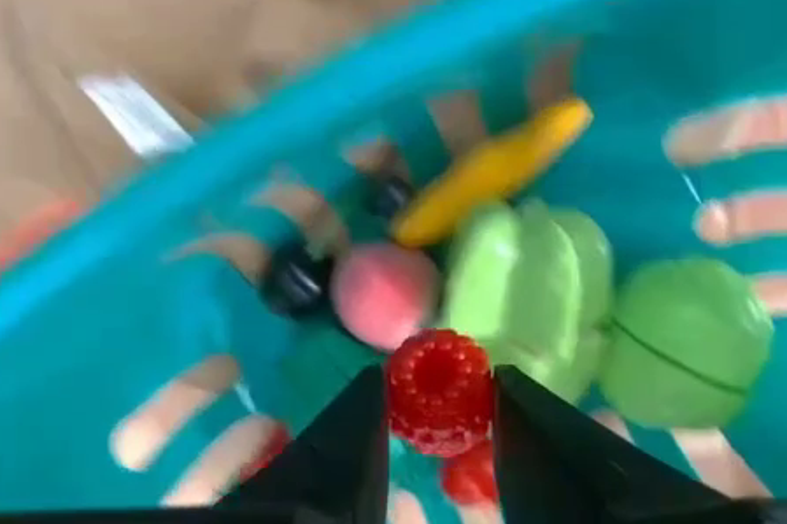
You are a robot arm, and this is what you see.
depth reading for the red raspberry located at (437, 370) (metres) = 0.105
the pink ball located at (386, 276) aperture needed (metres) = 0.031
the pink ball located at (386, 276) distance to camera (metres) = 0.159
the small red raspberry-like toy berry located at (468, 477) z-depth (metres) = 0.171
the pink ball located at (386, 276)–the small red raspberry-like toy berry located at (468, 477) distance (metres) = 0.066
